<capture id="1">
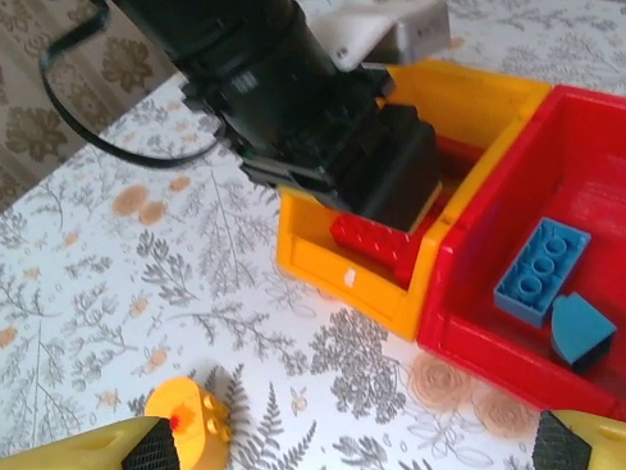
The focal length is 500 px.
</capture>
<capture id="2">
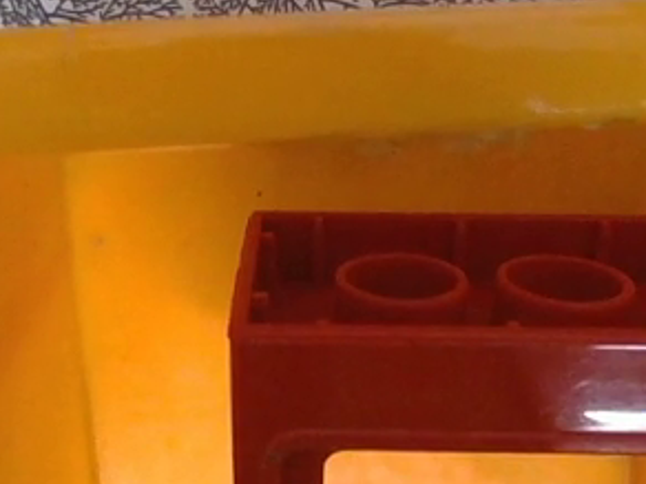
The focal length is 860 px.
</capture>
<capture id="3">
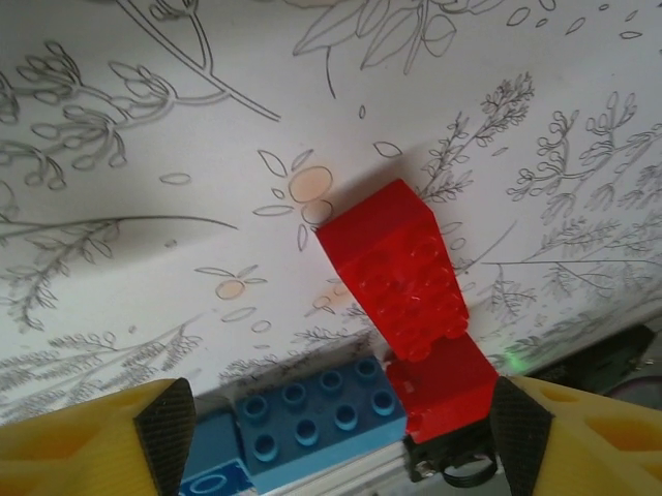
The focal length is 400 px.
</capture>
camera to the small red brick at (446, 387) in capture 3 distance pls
16.9 centimeters from the camera.
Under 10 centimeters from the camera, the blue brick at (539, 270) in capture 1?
Nope
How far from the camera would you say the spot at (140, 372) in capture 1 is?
Its depth is about 38.0 centimeters.
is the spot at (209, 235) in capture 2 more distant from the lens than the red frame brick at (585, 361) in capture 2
Yep
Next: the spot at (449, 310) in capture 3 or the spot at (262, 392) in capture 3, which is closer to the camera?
Should be the spot at (449, 310) in capture 3.
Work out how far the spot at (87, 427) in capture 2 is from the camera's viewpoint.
That's 14.9 centimeters.
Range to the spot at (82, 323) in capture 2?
Around 14.7 centimeters.
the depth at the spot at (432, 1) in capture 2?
The spot at (432, 1) in capture 2 sits about 14.3 centimeters away.
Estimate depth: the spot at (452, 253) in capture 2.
Close to 9.0 centimeters.
